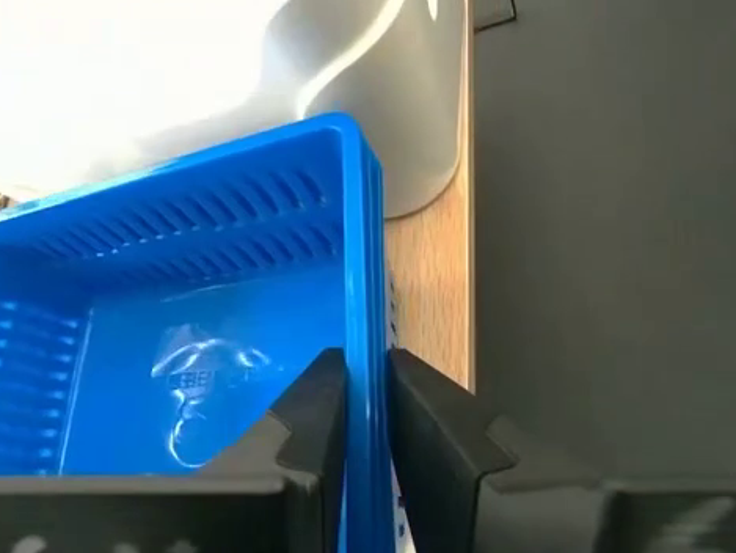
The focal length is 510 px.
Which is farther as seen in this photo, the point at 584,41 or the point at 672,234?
the point at 584,41

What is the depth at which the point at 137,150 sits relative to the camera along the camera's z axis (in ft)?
0.50

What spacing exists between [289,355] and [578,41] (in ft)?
1.06

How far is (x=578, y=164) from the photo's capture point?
0.34 m

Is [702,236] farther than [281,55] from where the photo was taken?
Yes

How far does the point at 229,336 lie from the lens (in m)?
0.19

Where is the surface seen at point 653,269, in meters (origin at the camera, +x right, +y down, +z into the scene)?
(0.159, -0.004, 0.299)

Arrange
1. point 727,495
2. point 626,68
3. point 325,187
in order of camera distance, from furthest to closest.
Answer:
point 626,68 → point 325,187 → point 727,495

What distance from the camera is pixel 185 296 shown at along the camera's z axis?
8.16 inches

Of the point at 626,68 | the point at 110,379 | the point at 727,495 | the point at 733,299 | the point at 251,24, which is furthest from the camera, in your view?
the point at 626,68

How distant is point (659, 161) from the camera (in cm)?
31.9

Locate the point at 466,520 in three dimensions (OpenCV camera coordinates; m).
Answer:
(0.012, 0.031, 0.064)

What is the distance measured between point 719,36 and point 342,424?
0.37 metres

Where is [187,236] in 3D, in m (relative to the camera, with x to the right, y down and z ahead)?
(-0.064, -0.014, 0.175)

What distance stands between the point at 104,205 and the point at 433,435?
136mm

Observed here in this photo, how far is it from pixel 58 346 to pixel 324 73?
0.17m

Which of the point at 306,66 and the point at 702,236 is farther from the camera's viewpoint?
the point at 702,236

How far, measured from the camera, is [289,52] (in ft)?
0.38

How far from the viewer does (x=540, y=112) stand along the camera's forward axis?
363 millimetres

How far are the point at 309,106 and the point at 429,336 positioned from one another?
0.09m

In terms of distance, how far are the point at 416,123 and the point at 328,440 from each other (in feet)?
0.38

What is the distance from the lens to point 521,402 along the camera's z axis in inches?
11.80

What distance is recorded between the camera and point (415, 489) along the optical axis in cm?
8.5
